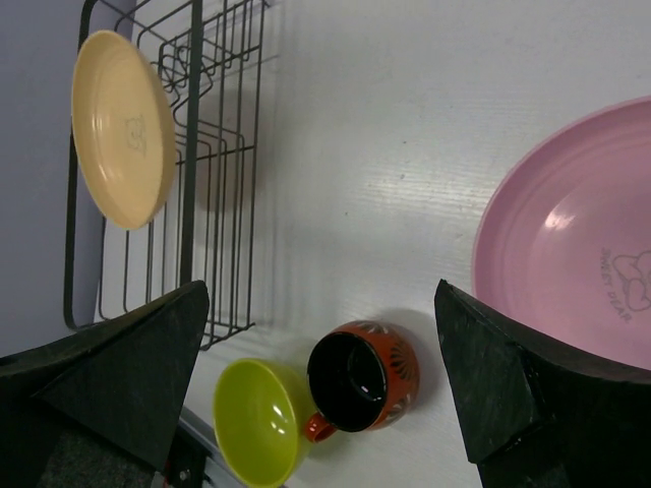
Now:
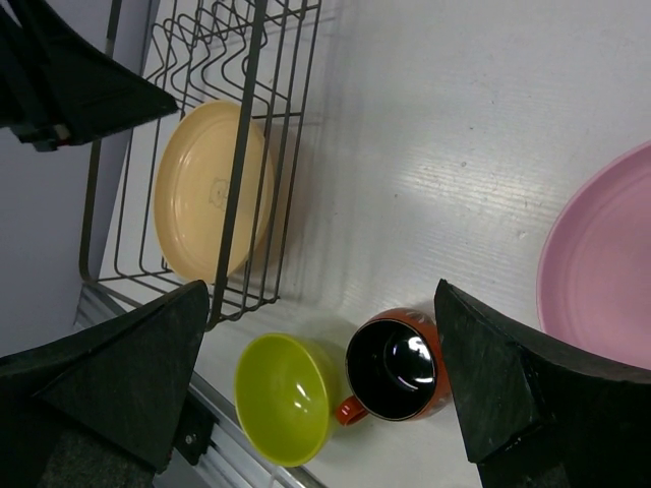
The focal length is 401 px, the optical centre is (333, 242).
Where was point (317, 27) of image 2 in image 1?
[261, 67]
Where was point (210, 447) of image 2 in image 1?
[204, 482]
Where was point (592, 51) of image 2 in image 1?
[499, 60]
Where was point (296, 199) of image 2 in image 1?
[258, 228]
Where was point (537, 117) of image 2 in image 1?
[460, 125]
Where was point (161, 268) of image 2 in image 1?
hidden
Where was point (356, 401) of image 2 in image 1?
[320, 416]
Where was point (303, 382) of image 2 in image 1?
[279, 404]
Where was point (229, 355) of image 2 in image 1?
[212, 386]
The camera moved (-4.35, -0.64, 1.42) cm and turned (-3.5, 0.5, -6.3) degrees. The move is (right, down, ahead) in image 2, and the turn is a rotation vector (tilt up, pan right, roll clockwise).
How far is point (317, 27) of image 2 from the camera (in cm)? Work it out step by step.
In image 1: (261, 67)
Lens distortion: small
Without the rotation = (261, 67) rotated by (3.5, -0.5, 6.3) degrees = (277, 29)
Parallax in x = 277 - 317 = -40 px
Pixels from centre = 277 - 333 = -56 px
Depth = (focal length · move right - pixels from centre · move ahead) / parallax = (401 · (-4.35) - (-56) · 1.42) / (-40) = (-1744.35 - (-79.52)) / (-40) = -1664.83 / (-40) = 41.6 cm
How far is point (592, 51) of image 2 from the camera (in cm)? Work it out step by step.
In image 1: (499, 60)
Lens distortion: small
Without the rotation = (499, 60) rotated by (3.5, -0.5, 6.3) degrees = (520, 50)
Parallax in x = 520 - 592 = -72 px
Pixels from centre = 520 - 333 = 187 px
Depth = (focal length · move right - pixels from centre · move ahead) / parallax = (401 · (-4.35) - 187 · 1.42) / (-72) = (-1744.35 - 265.54) / (-72) = -2009.89 / (-72) = 27.9 cm
